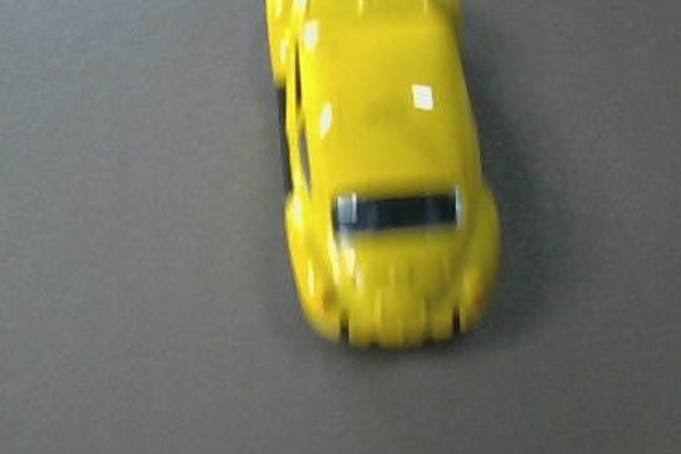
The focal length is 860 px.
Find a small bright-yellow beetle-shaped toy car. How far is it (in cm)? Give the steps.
Position in the image: (392, 209)
Opposite edges: (285, 157), (476, 139)
Span in the image = sqrt((476 - 285)^2 + (157 - 139)^2) = 192 px
Real span: about 4.4 cm
Distance from the camera = focal length * real span / span in the image = 860 * 4.4 / 192 = 19.7 cm
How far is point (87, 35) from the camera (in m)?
0.232
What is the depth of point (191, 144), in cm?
21.8
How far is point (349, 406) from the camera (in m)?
0.192
